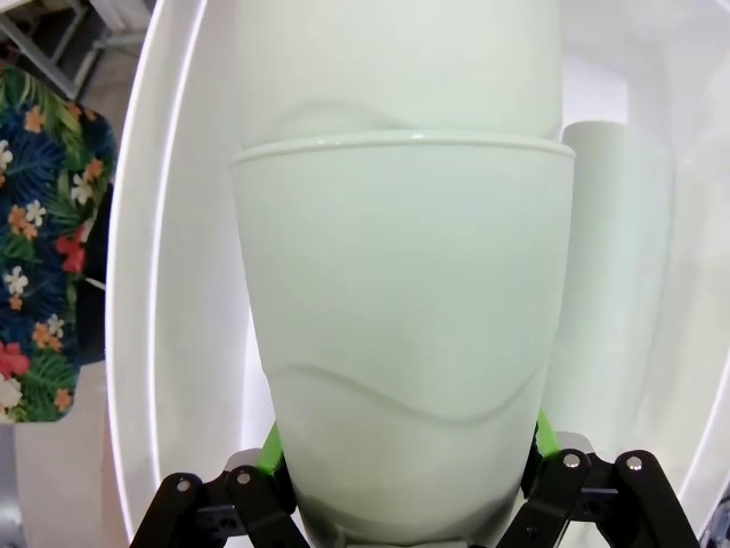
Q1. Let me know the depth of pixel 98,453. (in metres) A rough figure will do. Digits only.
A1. 1.19

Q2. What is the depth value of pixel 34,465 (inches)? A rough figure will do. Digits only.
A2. 46

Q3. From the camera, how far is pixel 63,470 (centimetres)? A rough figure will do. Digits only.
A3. 117

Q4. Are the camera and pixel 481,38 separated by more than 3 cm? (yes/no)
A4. yes

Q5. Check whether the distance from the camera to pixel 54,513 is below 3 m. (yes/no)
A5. yes

